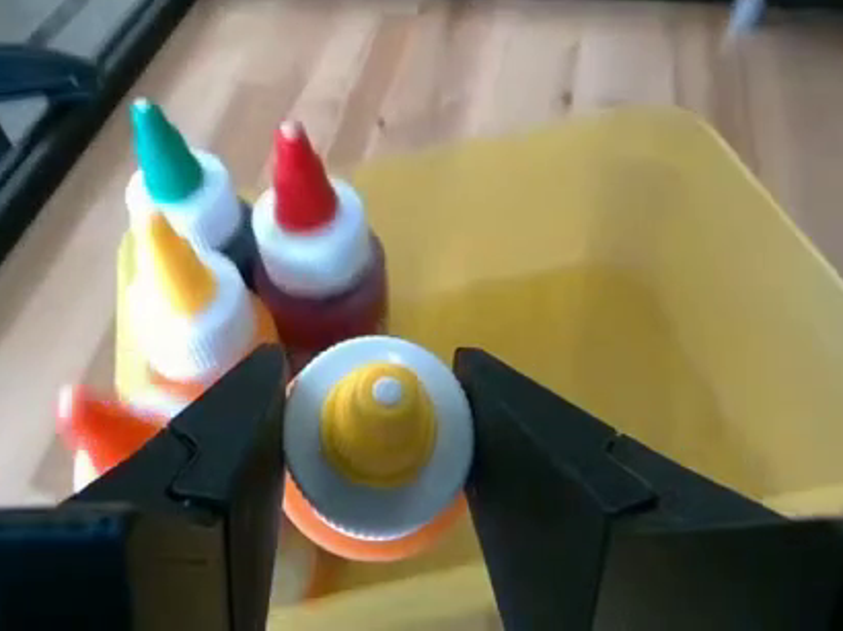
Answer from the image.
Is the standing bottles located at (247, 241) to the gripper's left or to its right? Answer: Left
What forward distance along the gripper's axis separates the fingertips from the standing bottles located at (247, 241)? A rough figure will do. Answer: 7 cm
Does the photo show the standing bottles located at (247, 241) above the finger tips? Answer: Yes
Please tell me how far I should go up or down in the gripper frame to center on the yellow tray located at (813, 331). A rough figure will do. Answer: Down: 2 cm
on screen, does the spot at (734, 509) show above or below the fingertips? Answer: Below
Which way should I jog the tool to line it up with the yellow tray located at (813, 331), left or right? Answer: Right
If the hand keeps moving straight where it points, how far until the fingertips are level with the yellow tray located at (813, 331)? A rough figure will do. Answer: 7 cm
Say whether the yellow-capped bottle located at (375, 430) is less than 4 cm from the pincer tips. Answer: Yes
